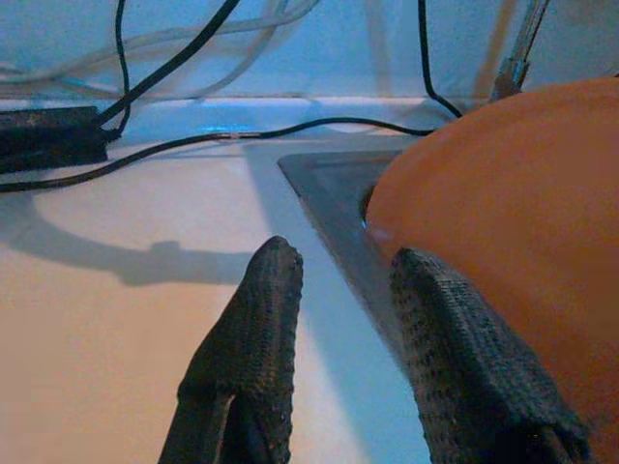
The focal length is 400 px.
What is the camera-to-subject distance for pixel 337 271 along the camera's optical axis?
0.771 feet

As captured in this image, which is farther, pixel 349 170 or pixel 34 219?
pixel 349 170

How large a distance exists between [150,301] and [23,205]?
0.138m

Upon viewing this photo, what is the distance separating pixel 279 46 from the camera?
366 mm

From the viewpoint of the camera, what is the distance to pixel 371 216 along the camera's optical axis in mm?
276

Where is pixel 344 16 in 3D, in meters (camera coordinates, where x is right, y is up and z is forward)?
(0.032, 0.209, 0.370)

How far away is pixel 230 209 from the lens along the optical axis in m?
0.286

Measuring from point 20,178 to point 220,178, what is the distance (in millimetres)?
142

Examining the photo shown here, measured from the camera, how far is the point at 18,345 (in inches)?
6.78

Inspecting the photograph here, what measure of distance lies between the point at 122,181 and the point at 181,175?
4.4 cm

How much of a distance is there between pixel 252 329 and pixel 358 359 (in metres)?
0.125

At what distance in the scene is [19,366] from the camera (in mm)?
163

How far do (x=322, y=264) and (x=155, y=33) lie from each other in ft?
0.808

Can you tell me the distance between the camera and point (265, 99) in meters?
0.385

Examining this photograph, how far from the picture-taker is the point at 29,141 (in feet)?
0.951

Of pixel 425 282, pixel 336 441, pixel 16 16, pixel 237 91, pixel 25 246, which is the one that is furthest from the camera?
pixel 237 91

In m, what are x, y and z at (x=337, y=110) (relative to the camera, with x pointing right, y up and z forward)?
(0.028, 0.133, 0.412)

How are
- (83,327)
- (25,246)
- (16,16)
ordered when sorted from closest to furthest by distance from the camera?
(83,327), (25,246), (16,16)

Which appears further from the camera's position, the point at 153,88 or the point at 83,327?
the point at 153,88

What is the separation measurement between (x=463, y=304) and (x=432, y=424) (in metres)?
0.022

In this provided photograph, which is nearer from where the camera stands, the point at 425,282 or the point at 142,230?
the point at 425,282

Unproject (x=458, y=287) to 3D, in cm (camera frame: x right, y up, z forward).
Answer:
(2.8, -1.0, 7.5)

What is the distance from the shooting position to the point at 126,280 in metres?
0.212
